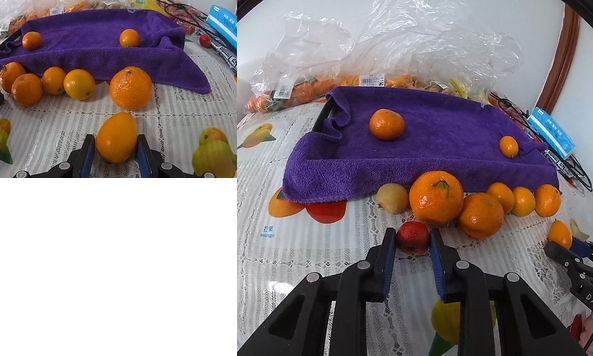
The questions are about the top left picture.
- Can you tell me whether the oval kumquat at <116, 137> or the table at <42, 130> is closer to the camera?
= oval kumquat
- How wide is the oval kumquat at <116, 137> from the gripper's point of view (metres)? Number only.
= 0.031
